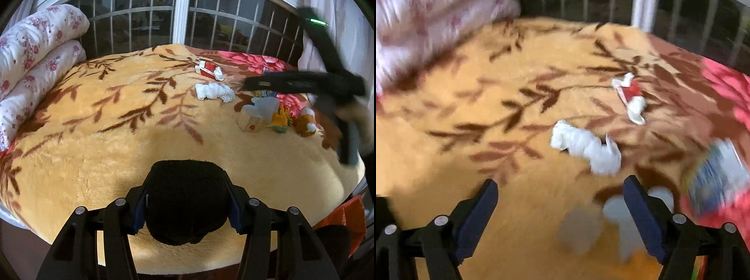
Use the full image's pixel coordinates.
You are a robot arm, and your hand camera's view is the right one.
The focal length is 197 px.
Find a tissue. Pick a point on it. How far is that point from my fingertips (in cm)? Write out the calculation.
Where the fingertips would meet: at (562, 184), depth ≈ 12.9 cm
Tissue: at (588, 147), depth ≈ 21.7 cm
Ahead = object depth − fingertip depth = 21.7 − 12.9 = 8.8 cm
Right of the fingertips ≈ 2.9 cm
Down from the fingertips ≈ -1.8 cm
Straight-line distance = √(ahead² + right² + down²) = √(8.8² + 2.9² + (-1.8)²) = 9.4 cm
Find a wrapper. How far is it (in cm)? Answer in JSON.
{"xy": [632, 98], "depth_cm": 25.7}
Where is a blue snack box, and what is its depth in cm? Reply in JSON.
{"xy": [718, 171], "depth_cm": 13.7}
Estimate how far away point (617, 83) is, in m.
0.294
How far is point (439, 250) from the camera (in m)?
0.053
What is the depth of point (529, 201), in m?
0.202
